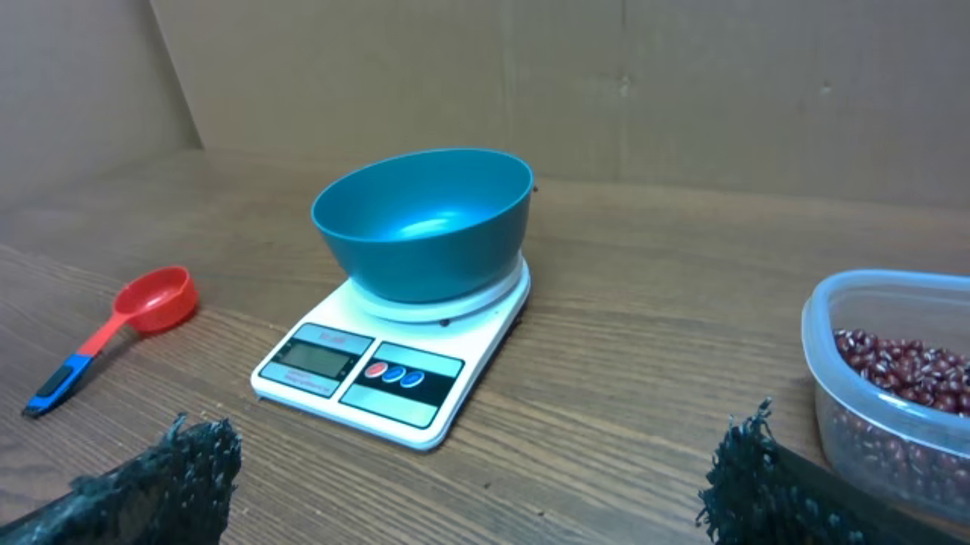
Question: The red button right of jaws? True or false?
Answer: false

Question: so is the bowl @ (422, 217) more than 30 cm from the fingertips in a straight line or what? True or false?
Answer: true

Question: Within the camera frame, is the display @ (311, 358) situated up or down from the bowl @ (422, 217)?
Answer: down

Question: Along the camera's axes, how far is it from the display @ (311, 358) to the red button @ (379, 368) in each of left/right, up/down and forward/back?
Answer: 5.3 cm to the right, 0.4 cm down, 1.9 cm back

